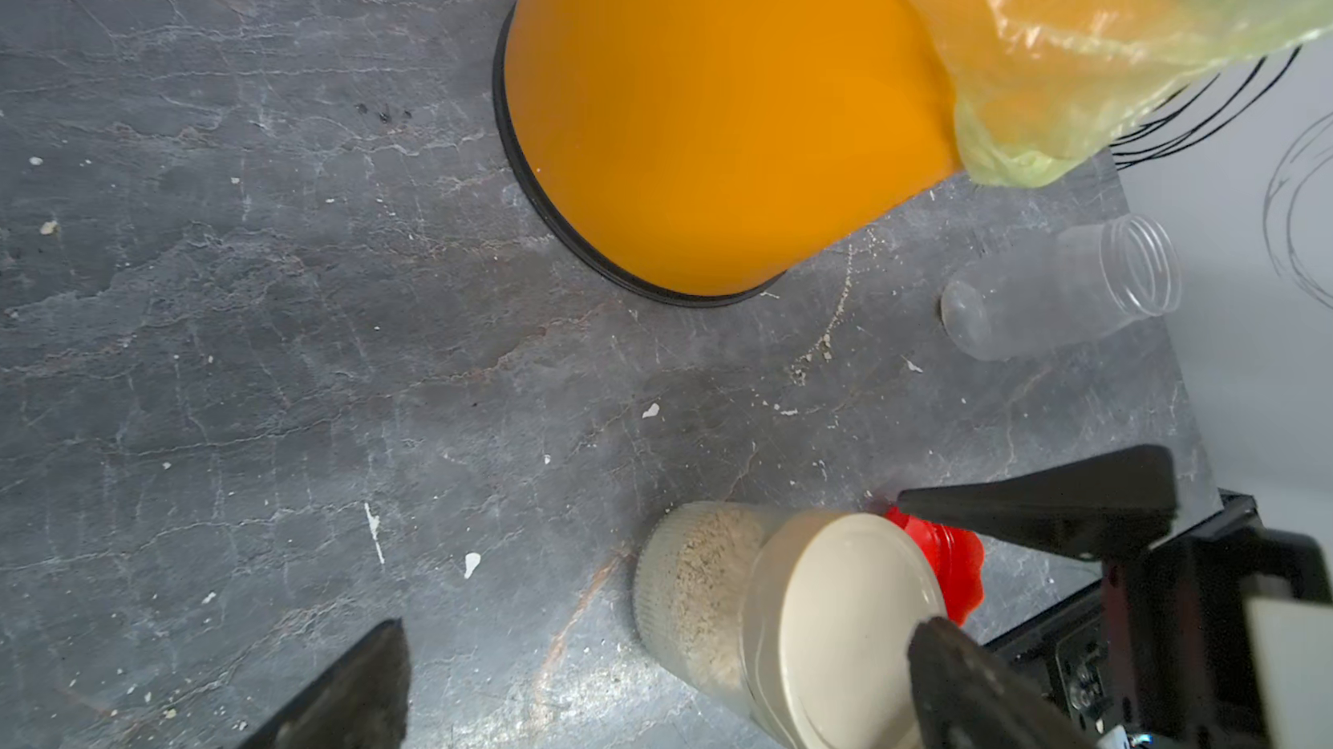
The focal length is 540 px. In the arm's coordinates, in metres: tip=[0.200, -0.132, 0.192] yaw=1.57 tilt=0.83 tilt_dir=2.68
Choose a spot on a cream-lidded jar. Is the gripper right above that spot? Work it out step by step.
Cream-lidded jar: at (844, 637)
Where the gripper would land: (487, 539)
Offset right in the image ≈ 0.098 m
Offset up in the image ≈ -0.023 m
Image right, in the arm's axes = (cos(yaw), sin(yaw)) = (cos(1.57), sin(1.57)) = (0.001, 1.000)
Image up, in the arm's axes = (-sin(yaw), cos(yaw)) = (-1.000, 0.001)
Move = offset right × image right + offset up × image up = 0.098 × (0.001, 1.000) + (-0.023) × (-1.000, 0.001) = (0.023, 0.098) m
Goal = tip + move = (0.200, -0.132) + (0.023, 0.098) = (0.223, -0.034) m
Length of the move = √(0.023² + 0.098²) = 0.101 m
Lined up (within 0.02 m)? 0.101 ≥ 0.02, so no
